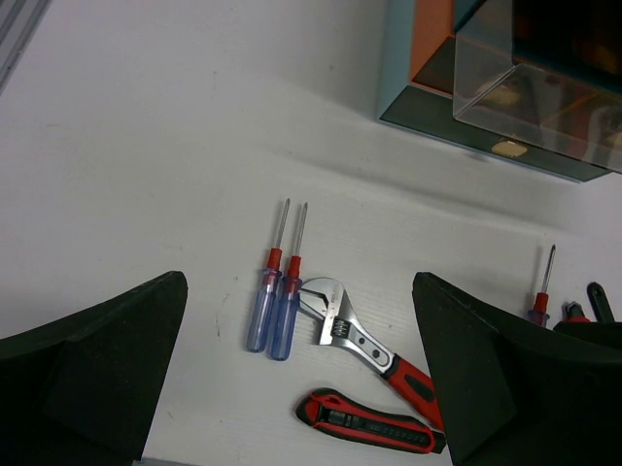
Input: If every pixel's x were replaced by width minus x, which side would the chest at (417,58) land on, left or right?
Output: Left
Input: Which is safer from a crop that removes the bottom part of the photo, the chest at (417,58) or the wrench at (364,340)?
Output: The chest
